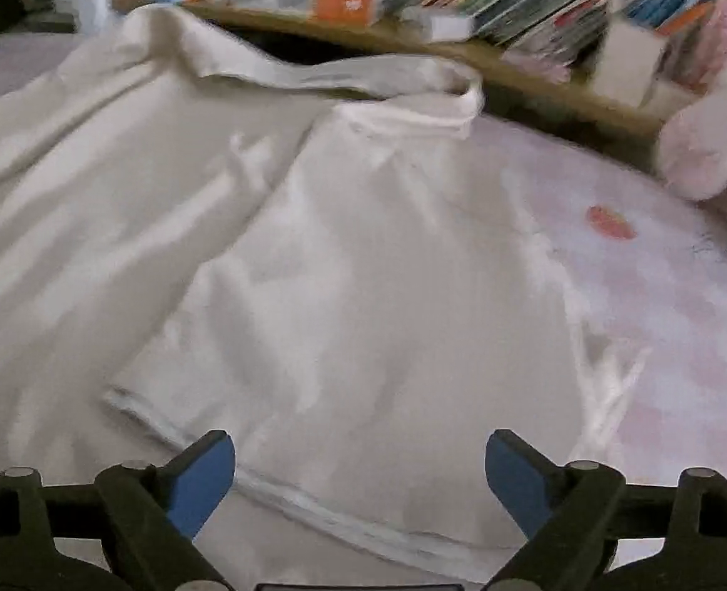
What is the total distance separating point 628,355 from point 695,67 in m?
0.341

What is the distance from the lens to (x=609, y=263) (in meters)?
0.297

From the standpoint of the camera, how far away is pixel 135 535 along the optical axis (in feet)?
0.215

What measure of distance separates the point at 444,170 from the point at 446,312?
12.7cm

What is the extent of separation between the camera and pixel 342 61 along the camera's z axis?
1.187ft

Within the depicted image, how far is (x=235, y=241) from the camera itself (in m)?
0.253

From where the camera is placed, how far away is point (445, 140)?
1.178 feet

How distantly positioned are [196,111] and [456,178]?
0.188 meters

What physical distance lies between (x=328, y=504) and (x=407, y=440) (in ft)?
0.125

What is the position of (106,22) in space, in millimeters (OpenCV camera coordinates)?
(-293, -316, 506)

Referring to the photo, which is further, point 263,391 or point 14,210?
point 14,210

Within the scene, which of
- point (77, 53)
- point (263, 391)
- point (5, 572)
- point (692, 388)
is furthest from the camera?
point (77, 53)

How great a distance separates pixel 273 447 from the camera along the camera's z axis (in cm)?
17.6

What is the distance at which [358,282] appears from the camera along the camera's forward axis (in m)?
0.243

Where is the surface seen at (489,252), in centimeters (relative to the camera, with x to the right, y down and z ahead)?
(6.6, -2.3, 27.3)

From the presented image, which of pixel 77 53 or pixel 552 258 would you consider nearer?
pixel 552 258

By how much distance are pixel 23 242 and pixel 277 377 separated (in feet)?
0.516

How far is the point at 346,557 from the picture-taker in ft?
0.481

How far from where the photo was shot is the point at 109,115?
33.8 centimetres

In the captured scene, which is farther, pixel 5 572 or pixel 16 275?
pixel 16 275

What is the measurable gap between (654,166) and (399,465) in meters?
0.372

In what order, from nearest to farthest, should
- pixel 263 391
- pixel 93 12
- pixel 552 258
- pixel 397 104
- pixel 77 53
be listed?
pixel 263 391
pixel 552 258
pixel 397 104
pixel 77 53
pixel 93 12

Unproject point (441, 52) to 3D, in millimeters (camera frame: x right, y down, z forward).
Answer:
(69, -214, 434)
